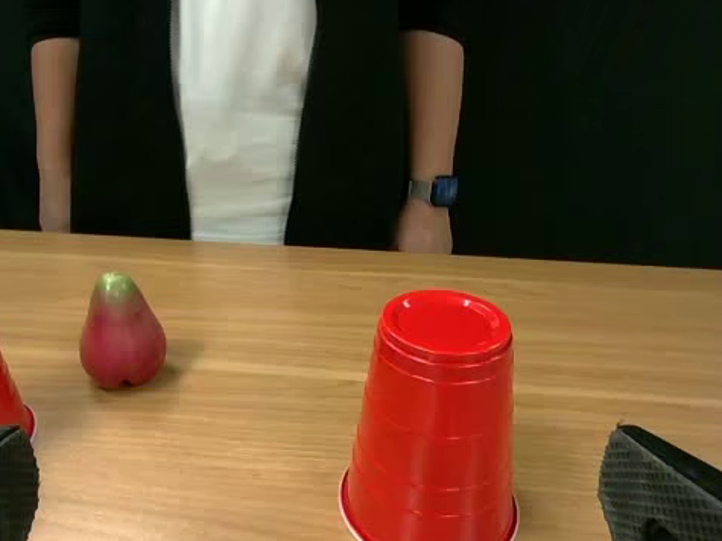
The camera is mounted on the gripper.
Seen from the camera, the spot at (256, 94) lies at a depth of 62 centimetres.
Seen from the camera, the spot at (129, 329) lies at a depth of 39 centimetres.
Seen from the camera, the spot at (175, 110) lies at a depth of 62 centimetres.
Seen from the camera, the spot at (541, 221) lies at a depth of 81 centimetres.
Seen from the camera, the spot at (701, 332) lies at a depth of 51 centimetres.
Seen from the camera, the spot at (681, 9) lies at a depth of 71 centimetres.
